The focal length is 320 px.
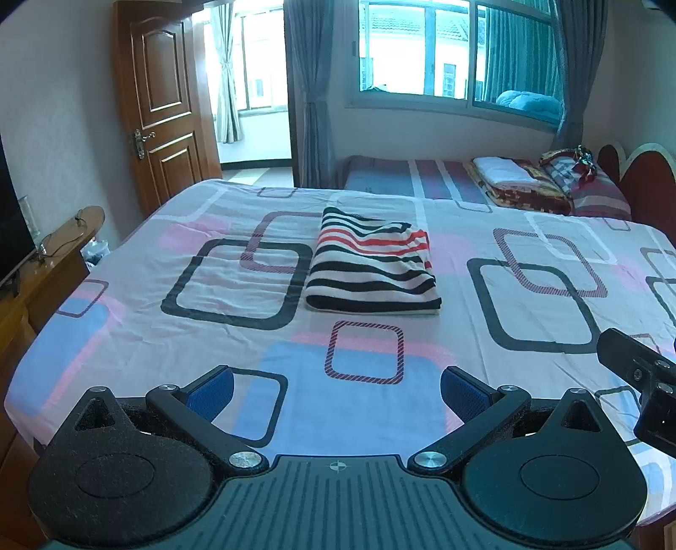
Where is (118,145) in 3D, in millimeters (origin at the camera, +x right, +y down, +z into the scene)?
(-1320, -879, 1403)

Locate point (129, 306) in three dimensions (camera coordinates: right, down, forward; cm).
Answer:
(-39.4, 2.7, 50.1)

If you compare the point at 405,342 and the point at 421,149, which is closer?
the point at 405,342

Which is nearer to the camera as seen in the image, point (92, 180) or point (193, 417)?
point (193, 417)

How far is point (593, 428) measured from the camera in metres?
0.06

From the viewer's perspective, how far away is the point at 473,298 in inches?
20.37

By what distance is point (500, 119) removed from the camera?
6.003ft

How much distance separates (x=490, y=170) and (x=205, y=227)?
1.64 m

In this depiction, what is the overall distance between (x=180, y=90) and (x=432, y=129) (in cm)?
181.8

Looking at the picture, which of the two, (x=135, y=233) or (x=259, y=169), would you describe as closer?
(x=135, y=233)

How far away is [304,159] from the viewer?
2.10m

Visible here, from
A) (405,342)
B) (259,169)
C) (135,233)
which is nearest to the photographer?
(405,342)

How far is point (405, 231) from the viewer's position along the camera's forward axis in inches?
27.45

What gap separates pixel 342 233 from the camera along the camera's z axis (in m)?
0.66

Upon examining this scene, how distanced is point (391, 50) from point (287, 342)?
264.5 centimetres

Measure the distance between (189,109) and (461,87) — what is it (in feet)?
6.74

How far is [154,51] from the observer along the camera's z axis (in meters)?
1.30

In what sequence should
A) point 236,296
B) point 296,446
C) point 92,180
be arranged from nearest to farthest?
point 296,446
point 236,296
point 92,180

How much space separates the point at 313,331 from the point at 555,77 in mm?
3487

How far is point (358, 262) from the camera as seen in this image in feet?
1.89

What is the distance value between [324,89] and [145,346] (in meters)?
1.99

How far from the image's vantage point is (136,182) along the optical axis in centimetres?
161.8

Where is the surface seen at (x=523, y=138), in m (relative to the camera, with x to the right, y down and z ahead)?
(1.378, -1.148, 1.863)
